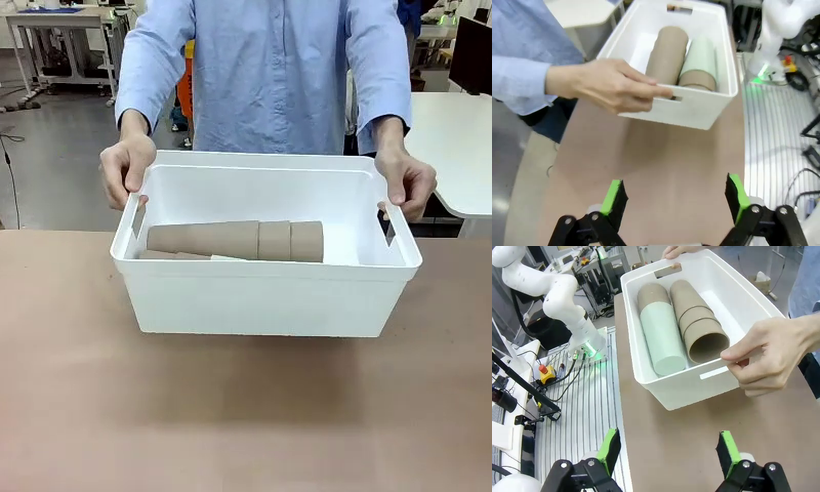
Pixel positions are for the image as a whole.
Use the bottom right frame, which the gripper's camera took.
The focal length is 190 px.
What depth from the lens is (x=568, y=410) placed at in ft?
2.486

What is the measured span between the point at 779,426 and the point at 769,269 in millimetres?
2177

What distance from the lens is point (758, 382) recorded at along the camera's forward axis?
207mm

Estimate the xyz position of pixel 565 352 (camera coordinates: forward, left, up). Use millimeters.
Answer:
(963, 521, 132)

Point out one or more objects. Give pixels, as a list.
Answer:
- mint-green cup [661, 337]

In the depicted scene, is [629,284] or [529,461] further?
[529,461]

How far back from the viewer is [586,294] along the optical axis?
211.6cm

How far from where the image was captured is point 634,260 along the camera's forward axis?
3.219m

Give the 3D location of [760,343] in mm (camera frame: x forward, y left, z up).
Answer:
(195, -126, 39)

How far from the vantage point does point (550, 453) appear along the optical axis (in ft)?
2.163

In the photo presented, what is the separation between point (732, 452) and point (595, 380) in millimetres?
791

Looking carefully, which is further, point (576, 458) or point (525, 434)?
point (525, 434)

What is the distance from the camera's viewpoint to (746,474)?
7.8cm

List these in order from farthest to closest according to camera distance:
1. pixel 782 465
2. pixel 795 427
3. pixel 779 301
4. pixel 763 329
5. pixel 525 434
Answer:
pixel 779 301 > pixel 525 434 > pixel 795 427 > pixel 782 465 > pixel 763 329

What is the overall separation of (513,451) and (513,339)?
375.8 cm

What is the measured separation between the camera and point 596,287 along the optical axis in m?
2.304

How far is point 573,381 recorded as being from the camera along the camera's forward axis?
0.842m

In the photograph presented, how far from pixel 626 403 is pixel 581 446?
1.003 ft
